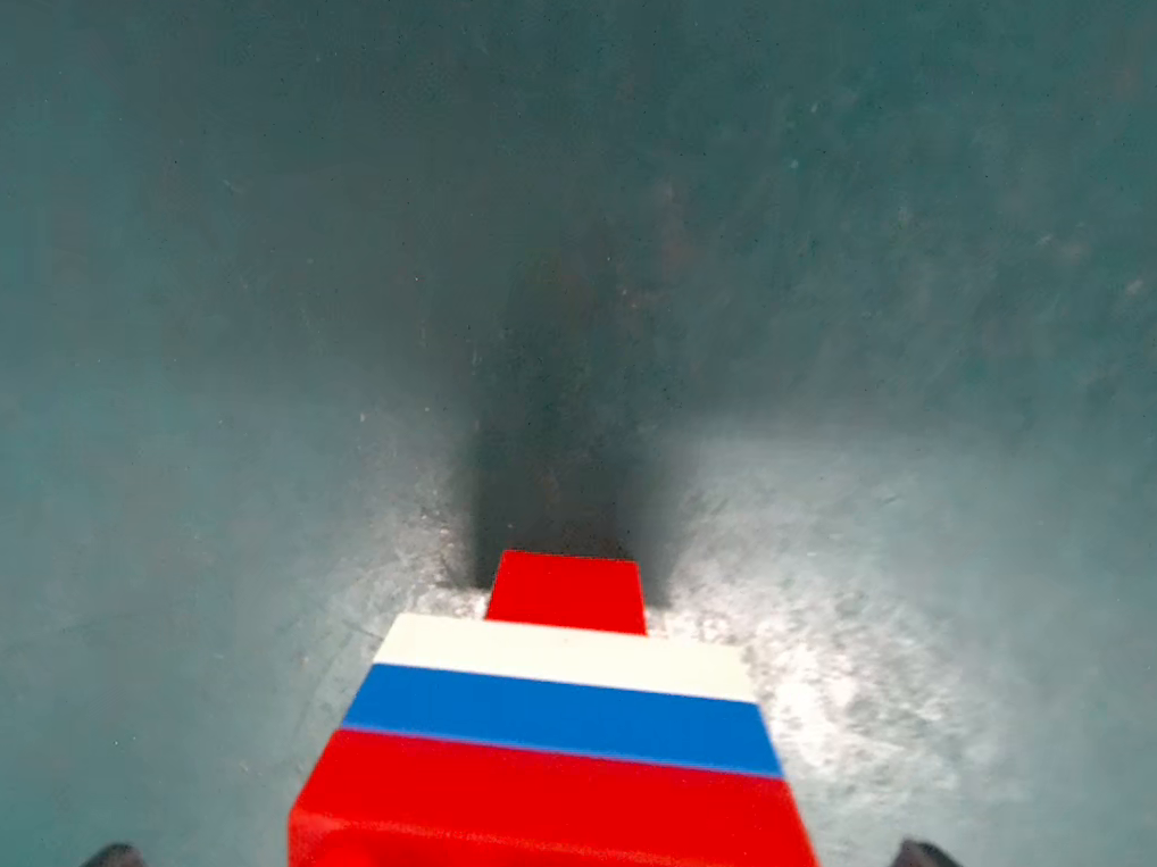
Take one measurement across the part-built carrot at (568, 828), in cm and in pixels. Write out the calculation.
Real span ≈ 6.2 cm
Edges: (302, 790), (819, 864)
Span in the image = √((819 - 302)² + (864 - 790)²) = 522 px
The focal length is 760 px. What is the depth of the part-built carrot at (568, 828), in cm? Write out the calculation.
Distance from the camera = focal length × real span / span in the image = 760 × 6.2 / 522 = 9.0 cm
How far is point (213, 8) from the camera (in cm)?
16.3
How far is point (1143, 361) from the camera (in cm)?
15.7
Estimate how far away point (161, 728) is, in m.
0.202
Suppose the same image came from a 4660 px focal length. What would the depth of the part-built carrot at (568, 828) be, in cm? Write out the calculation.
Distance from the camera = focal length × real span / span in the image = 4660 × 6.2 / 522 = 55.3 cm
